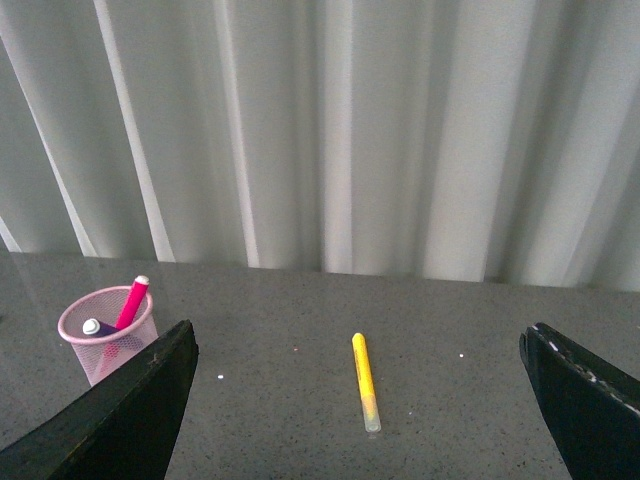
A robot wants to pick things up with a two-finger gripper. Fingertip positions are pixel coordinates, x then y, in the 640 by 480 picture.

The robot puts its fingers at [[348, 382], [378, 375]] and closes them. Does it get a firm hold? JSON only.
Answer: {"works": true}

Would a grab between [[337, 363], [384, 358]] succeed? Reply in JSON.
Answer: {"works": true}

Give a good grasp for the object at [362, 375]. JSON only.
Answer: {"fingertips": [[347, 379], [379, 377]]}

